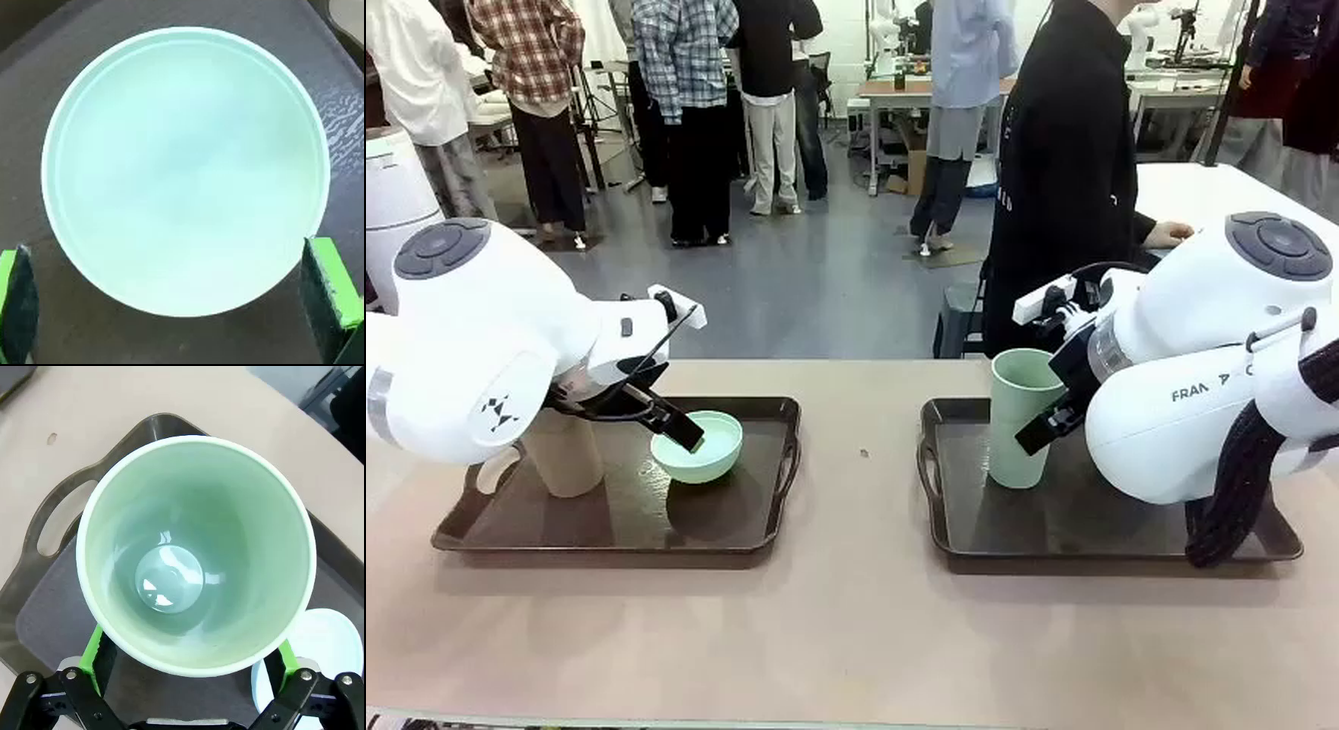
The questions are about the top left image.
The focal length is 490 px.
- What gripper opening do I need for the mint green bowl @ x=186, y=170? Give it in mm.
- roughly 113 mm
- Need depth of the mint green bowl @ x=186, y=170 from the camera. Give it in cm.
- Around 19.6 cm.
